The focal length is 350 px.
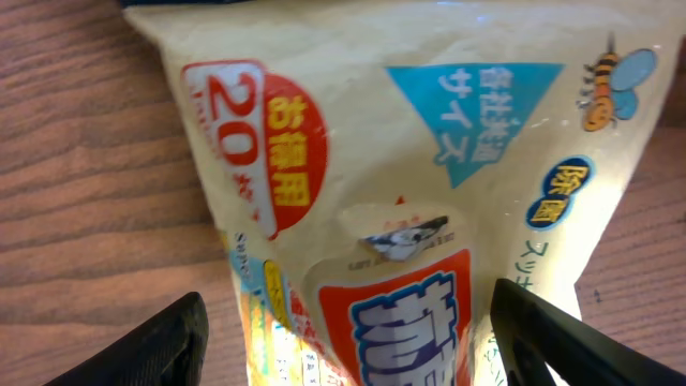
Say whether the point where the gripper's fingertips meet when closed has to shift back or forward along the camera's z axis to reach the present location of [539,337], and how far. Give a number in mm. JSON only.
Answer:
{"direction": "back", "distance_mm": 22}

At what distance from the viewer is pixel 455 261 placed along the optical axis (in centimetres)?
8.3

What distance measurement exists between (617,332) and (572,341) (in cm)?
8.6

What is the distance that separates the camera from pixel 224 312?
0.439ft

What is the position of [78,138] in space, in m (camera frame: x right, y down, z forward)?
(-0.101, -0.020, 0.133)

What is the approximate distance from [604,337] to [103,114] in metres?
0.164

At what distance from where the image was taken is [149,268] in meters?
0.135

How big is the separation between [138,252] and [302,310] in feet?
0.280

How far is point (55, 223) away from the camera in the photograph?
137 mm

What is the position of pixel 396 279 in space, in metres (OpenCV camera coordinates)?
(0.013, 0.020, 0.078)

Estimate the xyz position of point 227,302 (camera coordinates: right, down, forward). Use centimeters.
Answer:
(-4.3, 4.3, 13.4)

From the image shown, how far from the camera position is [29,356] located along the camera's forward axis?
0.143m

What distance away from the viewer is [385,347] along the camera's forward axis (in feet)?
0.261

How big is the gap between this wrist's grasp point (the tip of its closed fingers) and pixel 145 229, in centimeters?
8.7

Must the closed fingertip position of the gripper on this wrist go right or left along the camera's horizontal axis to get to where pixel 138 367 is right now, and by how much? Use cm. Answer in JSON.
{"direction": "left", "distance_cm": 3.9}

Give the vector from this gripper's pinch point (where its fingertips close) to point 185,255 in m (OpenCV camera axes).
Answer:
(-0.059, -0.010, 0.039)

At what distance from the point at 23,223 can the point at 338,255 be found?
5.50 inches

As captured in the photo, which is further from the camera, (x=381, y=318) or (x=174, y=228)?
(x=174, y=228)

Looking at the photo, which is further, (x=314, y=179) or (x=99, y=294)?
(x=99, y=294)

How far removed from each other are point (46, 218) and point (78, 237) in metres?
0.015

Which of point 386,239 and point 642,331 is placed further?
point 642,331

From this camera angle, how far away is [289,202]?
0.269 ft

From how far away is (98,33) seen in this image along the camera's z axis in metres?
0.129

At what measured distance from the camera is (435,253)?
0.080 metres

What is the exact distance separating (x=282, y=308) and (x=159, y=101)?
9.1 cm
